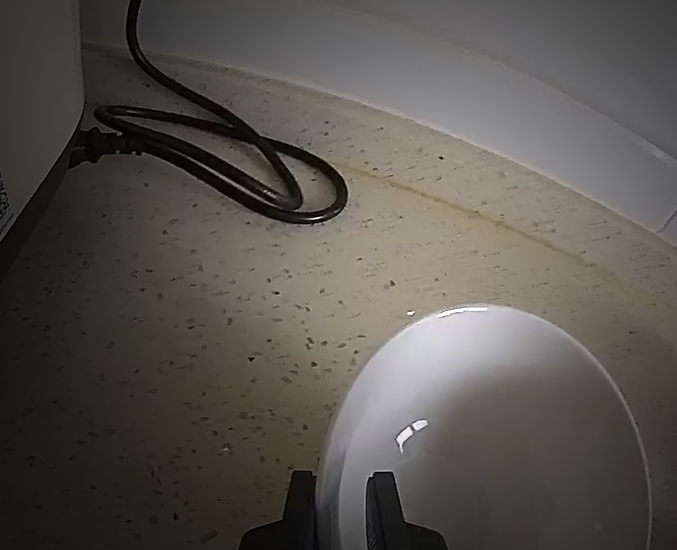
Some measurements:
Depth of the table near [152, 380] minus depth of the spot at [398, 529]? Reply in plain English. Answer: 0.093 m farther.
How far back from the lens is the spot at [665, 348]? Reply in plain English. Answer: The spot at [665, 348] sits about 0.282 m away.
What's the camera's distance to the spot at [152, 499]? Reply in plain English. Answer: I'd estimate 0.148 m.
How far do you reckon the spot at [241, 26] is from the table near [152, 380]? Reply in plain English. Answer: I get 0.203 m.
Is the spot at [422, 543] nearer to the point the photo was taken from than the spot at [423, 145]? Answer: Yep
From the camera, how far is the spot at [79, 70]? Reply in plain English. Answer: I'd say 0.209 m.
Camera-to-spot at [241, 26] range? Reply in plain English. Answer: Depth: 0.265 m.
